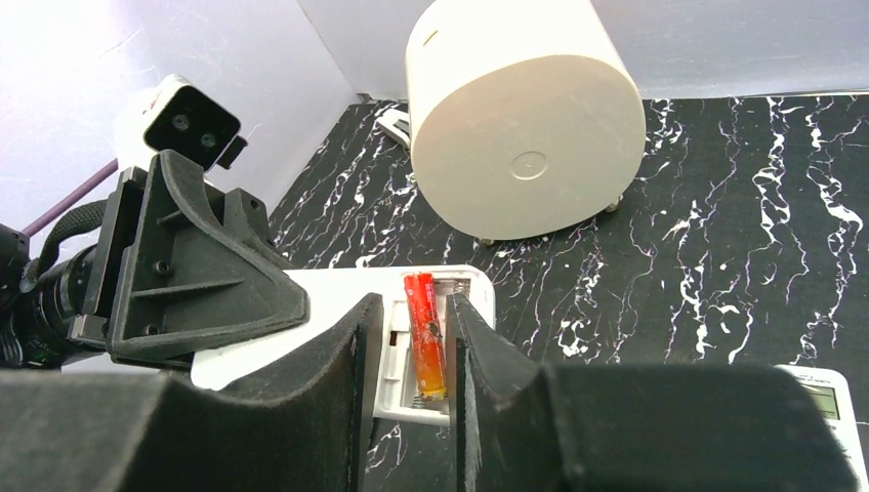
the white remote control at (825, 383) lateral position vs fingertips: 31.5 cm right
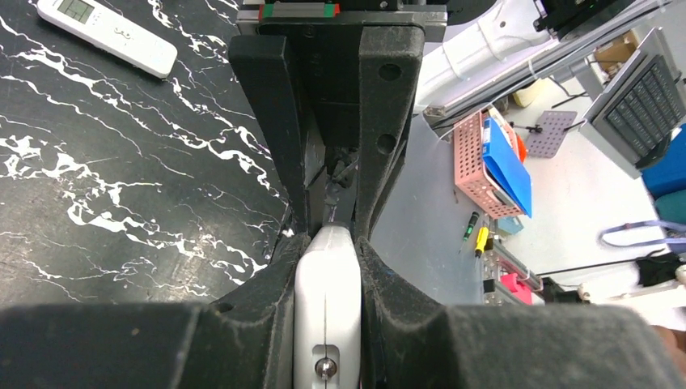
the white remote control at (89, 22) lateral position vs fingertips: 26.8 cm left
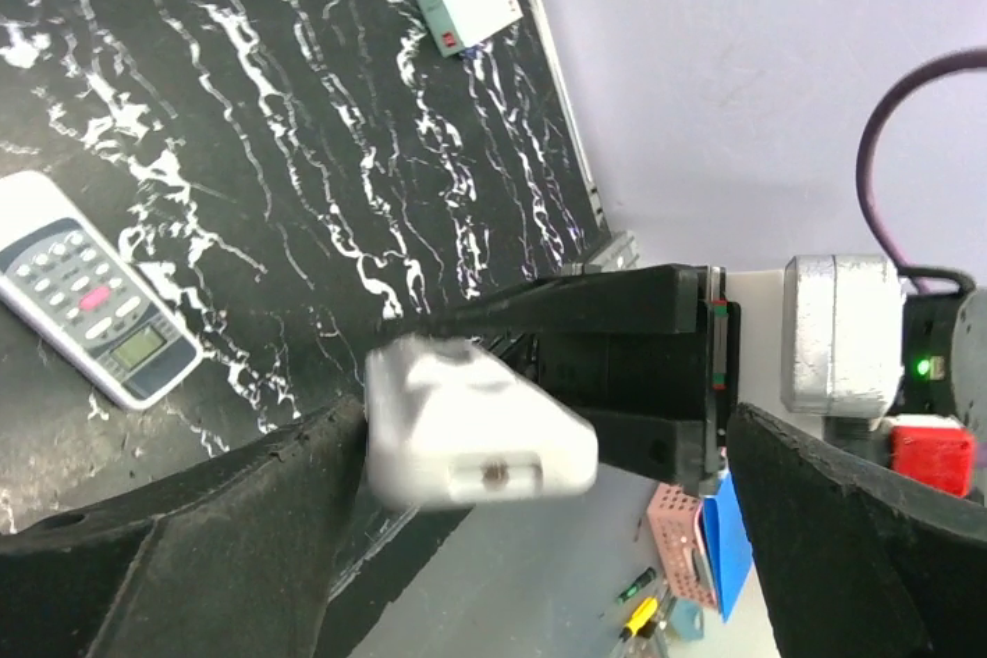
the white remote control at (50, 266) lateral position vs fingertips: 26.0 cm left
